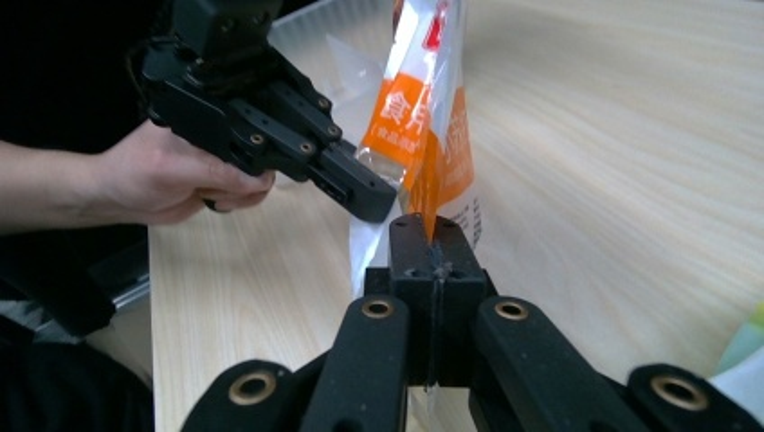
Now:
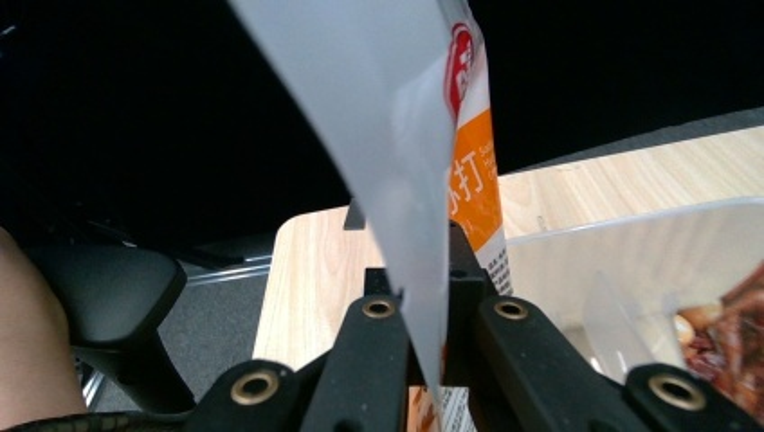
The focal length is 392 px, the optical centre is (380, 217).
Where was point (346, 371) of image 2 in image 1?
on the gripper
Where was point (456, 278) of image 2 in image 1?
on the gripper
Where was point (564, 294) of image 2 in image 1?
[319, 64]
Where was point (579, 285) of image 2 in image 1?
[323, 55]
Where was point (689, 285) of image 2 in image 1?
[383, 45]
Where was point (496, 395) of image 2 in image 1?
on the gripper
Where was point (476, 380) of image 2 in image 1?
on the gripper
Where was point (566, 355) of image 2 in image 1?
on the gripper
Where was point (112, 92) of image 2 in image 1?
out of view
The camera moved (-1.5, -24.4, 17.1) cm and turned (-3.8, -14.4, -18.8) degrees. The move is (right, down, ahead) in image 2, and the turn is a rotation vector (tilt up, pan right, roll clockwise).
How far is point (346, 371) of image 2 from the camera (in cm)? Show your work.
Same point in image 1: it moves with the camera, so can't triangulate
Depth ≈ 5.7 cm
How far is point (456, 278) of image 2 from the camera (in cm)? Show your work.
Same point in image 1: it moves with the camera, so can't triangulate
Depth ≈ 7.8 cm
